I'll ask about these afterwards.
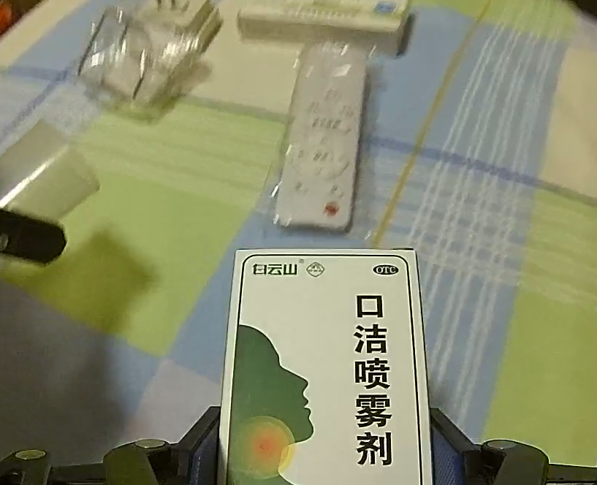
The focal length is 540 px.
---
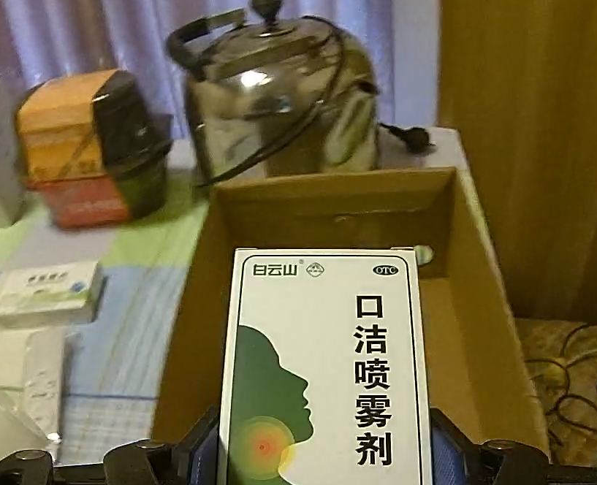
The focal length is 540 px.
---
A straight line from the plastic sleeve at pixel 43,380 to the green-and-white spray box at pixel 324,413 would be 431 mm long.
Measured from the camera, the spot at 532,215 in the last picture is 853 mm away.
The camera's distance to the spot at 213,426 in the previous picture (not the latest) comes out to 121 mm.
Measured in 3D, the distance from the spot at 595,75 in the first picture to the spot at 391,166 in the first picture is 199 mm.
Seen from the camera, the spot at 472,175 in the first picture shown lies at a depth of 304 mm.
